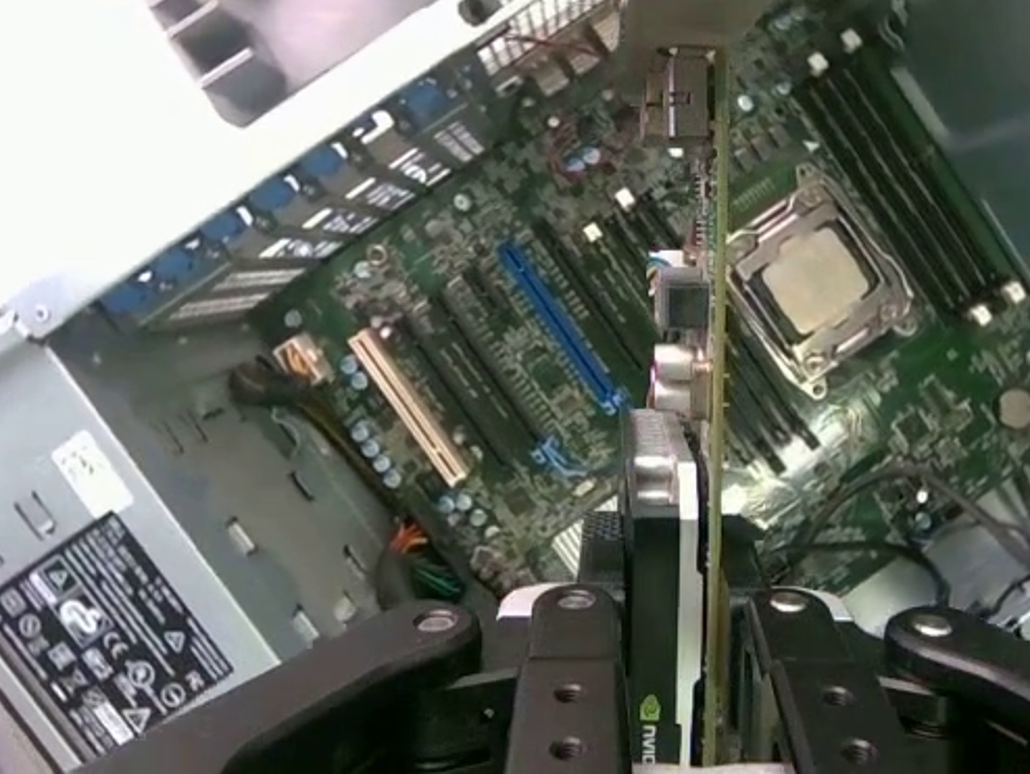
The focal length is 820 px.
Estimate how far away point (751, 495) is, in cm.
41.2
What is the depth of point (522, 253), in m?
0.403
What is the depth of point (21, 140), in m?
0.409
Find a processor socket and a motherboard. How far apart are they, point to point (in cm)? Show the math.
Processor socket: pixel (818, 288), depth ≈ 40.5 cm
Motherboard: pixel (474, 341), depth ≈ 39.6 cm
Offset across the image ≈ 17.0 cm
Depth offset = 40.5 - 39.6 = 0.9 cm
Total distance = √(offset across the image² + depth offset²) = √(17.0² + 0.9²) = 17.0 cm
